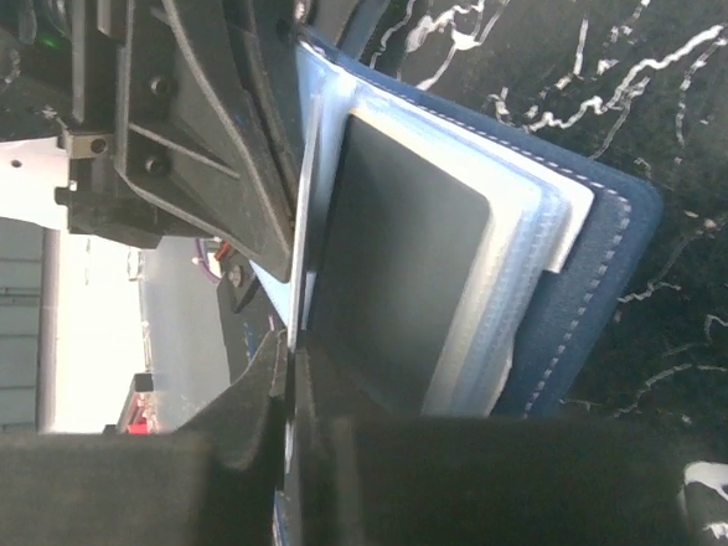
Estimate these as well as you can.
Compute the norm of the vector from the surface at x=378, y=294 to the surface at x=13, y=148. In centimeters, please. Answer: Roughly 36.8 centimeters in a straight line.
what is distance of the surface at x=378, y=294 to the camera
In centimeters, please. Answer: The camera is 13.4 centimeters from the surface at x=378, y=294.
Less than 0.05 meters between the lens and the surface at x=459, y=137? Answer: no
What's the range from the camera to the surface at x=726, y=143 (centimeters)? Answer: About 15.0 centimeters from the camera.
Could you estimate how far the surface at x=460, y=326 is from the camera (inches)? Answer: Maybe 4.3 inches.
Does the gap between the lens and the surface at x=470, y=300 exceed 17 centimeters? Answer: no
